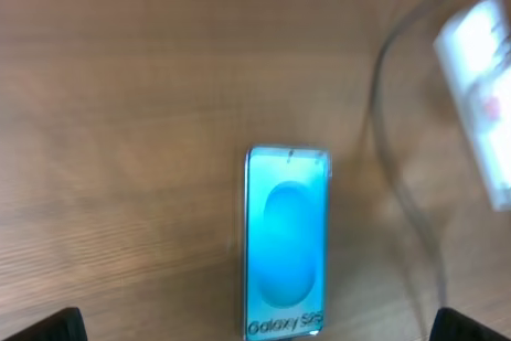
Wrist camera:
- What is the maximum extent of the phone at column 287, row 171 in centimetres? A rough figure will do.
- Approximately 15 cm
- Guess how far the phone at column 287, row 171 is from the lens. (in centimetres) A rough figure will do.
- Approximately 27 cm
